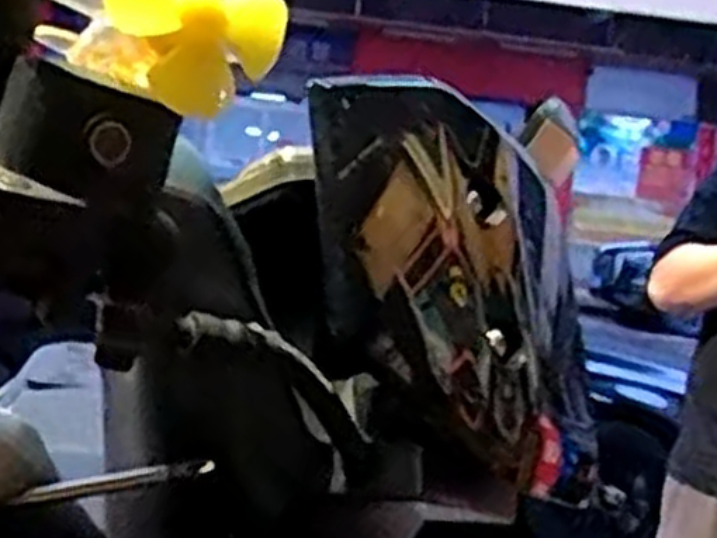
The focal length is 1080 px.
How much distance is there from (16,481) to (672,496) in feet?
6.675

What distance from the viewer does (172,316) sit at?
0.338 m

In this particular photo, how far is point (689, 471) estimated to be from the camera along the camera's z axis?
220.0cm

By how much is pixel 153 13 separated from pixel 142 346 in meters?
0.107

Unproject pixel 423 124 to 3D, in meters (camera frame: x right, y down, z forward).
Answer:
(0.024, -0.054, 0.400)

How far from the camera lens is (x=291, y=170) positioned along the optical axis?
403 millimetres

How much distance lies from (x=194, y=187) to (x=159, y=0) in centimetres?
8.5

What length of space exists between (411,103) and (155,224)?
0.119 meters

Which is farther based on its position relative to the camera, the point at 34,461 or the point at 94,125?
the point at 34,461

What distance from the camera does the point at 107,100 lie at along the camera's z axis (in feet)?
0.982

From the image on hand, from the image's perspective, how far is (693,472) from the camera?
219.8 cm

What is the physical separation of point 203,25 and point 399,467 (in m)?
0.185

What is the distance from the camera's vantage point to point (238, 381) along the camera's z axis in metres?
0.376

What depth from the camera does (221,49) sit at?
0.290 m

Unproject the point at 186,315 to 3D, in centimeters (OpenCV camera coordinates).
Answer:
(-5.4, 1.5, 34.1)

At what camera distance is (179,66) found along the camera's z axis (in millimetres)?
293

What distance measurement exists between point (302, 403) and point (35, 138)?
141 mm

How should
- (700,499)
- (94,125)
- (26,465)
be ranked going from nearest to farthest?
(94,125)
(26,465)
(700,499)

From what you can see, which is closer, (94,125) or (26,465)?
(94,125)

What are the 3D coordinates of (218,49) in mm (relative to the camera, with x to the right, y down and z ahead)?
(-38, -60, 290)

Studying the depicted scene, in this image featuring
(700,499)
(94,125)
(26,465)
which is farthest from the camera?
(700,499)

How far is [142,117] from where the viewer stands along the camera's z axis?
30.6 cm
